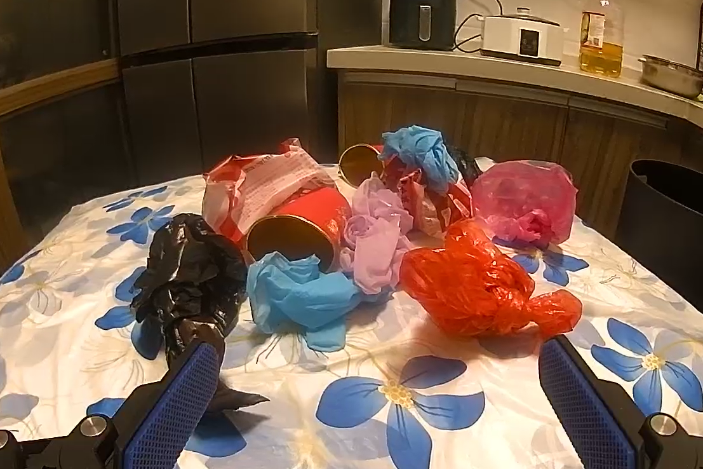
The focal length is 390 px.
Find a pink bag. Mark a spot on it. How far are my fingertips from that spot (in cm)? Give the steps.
Where the fingertips would meet: pixel (375, 337), depth ~ 13.1 cm
Pink bag: pixel (525, 202), depth ~ 38.2 cm
Ahead = object depth - fingertip depth = 38.2 - 13.1 = 25.1 cm
Right of the fingertips ~ 15.3 cm
Down from the fingertips ~ -6.8 cm
Straight-line distance = sqrt(ahead**2 + right**2 + down**2) = sqrt(25.1**2 + 15.3**2 + (-6.8)**2) = 30.2 cm
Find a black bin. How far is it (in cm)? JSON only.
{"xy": [698, 234], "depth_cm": 32.1}
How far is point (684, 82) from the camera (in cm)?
96.0
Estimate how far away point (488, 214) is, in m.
0.401
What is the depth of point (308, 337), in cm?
26.3
